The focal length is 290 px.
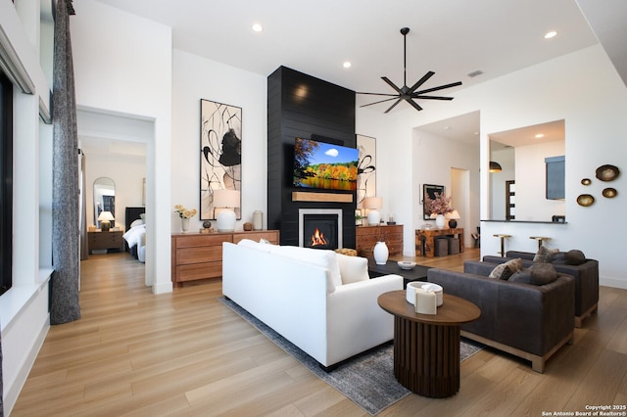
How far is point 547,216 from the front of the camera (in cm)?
624

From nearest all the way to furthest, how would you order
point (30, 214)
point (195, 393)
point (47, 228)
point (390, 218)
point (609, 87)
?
point (195, 393)
point (30, 214)
point (47, 228)
point (609, 87)
point (390, 218)

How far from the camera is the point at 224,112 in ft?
17.0

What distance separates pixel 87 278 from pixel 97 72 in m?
3.21

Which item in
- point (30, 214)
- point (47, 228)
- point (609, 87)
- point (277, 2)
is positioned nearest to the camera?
point (30, 214)

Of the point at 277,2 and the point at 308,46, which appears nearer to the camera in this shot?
the point at 277,2

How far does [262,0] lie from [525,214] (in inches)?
264

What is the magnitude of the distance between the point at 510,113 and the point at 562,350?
460 cm

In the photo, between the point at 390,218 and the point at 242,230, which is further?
the point at 390,218

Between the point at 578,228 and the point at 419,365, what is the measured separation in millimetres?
4615

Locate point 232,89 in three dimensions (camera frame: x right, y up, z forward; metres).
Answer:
(-1.47, 2.16, 5.32)

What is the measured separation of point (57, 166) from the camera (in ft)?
9.64

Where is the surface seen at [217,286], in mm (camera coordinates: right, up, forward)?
(-1439, -1174, 4410)

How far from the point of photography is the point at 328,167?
575 cm

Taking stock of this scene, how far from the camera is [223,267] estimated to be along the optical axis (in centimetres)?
379

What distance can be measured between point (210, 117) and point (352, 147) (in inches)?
116

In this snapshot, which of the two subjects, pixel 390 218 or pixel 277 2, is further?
pixel 390 218

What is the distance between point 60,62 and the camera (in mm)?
2939

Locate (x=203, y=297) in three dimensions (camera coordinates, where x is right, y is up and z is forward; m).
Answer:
(-1.45, -1.17, 3.86)

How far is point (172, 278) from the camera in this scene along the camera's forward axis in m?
4.23

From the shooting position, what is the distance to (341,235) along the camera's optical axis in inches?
240

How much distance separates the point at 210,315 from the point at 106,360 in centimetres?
105

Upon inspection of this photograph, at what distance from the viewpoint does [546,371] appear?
207cm
